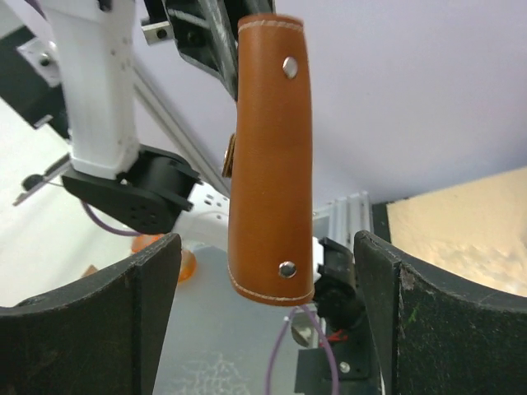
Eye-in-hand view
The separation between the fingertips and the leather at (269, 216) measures 33 mm.
